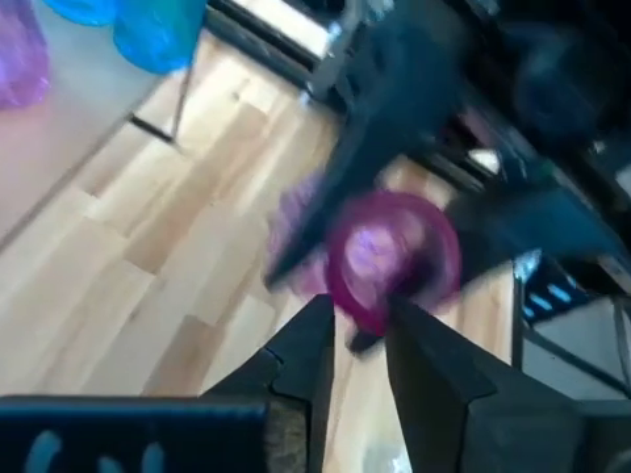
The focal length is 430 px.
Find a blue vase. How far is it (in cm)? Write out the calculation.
Location: (158, 24)
Opposite edges: (115, 36), (197, 36)
Span in the image = 197 − 115 = 82 px
Physical span ≈ 6.4 cm
Depth = focal length × physical span / span in the image = 430 × 6.4 / 82 = 33.6 cm
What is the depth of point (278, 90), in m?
0.633
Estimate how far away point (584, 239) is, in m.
0.118
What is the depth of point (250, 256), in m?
0.478
